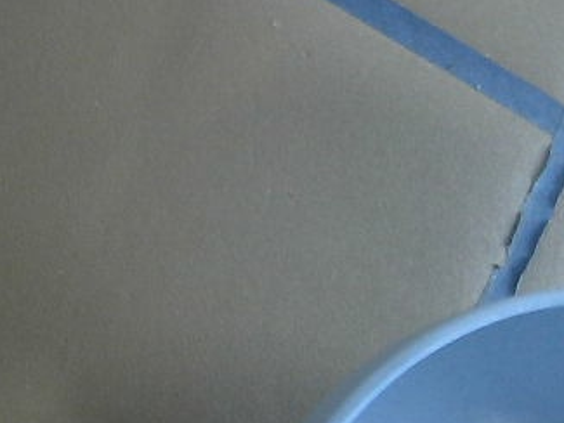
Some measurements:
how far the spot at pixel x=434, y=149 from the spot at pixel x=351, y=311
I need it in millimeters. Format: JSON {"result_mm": 52}
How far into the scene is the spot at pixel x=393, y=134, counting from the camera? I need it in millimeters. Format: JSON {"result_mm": 232}
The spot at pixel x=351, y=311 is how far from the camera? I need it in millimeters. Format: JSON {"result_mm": 228}
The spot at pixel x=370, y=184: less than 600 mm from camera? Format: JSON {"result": true}
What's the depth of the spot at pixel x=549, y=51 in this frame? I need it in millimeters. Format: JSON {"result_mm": 250}
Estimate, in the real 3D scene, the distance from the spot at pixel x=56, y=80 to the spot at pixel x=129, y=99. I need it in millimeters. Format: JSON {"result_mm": 19}
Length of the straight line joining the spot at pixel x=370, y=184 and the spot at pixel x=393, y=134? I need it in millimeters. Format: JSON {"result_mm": 16}
